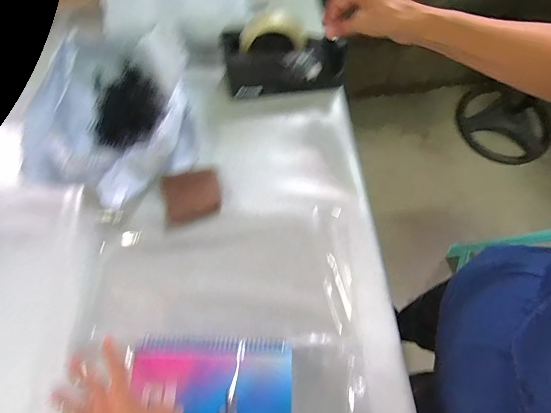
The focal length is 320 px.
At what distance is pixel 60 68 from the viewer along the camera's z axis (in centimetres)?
49.4

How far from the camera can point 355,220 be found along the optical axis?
0.512 m

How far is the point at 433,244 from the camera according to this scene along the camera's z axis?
1438mm

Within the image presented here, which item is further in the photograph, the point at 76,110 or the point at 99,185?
the point at 76,110

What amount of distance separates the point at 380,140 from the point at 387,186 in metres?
0.223

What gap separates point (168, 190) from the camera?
52.0 centimetres

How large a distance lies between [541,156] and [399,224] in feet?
2.246

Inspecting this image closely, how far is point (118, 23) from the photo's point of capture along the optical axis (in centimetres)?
55.6

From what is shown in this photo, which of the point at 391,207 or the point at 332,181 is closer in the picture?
the point at 332,181

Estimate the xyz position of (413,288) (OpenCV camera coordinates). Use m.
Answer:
(0.568, 0.338, 1.327)

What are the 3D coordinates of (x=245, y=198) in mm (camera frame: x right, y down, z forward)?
(-49, -13, 529)

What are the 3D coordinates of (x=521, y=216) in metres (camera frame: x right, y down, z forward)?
(1.100, 0.043, 1.443)

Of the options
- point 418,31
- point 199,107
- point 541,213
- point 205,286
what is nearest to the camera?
point 418,31

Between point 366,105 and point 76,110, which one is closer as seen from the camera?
point 76,110

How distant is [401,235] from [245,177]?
3.674 ft

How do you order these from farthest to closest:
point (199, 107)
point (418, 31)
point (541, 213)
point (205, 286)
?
point (541, 213) → point (199, 107) → point (205, 286) → point (418, 31)

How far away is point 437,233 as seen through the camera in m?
1.458

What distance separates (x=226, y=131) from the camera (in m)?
0.542

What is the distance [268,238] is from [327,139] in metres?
0.202

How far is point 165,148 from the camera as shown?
1.687ft

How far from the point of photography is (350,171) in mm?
539

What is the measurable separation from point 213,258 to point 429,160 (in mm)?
1349

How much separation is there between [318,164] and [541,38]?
1.014ft
